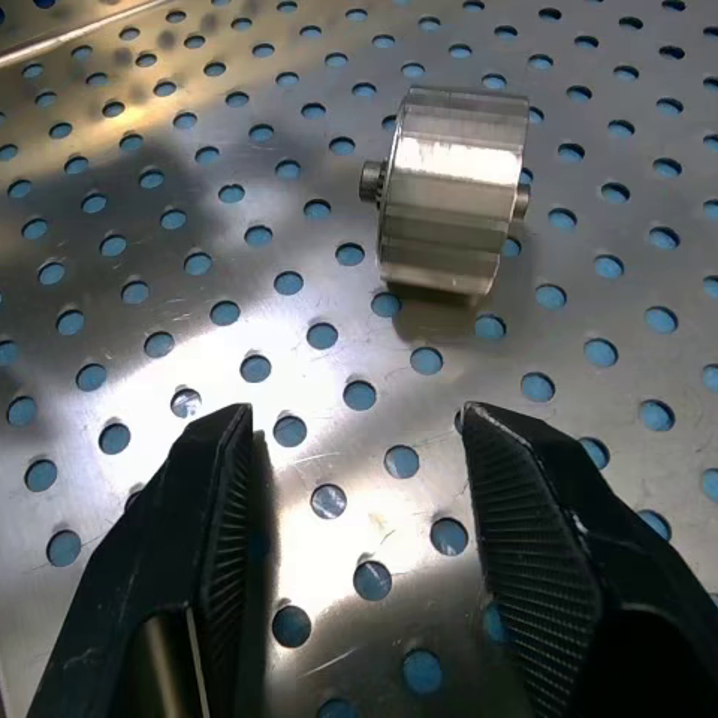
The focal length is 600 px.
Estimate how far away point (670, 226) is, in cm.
13.0
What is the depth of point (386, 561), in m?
0.100
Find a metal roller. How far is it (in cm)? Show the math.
Location: (448, 193)
Endpoints: (435, 288), (453, 90)
Size in the image = √((453 − 435)² + (288 − 90)²) = 199 px
True size ≈ 3.8 cm
Depth = focal length × true size / size in the image = 600 × 3.8 / 199 = 11.5 cm
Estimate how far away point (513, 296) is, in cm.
12.5
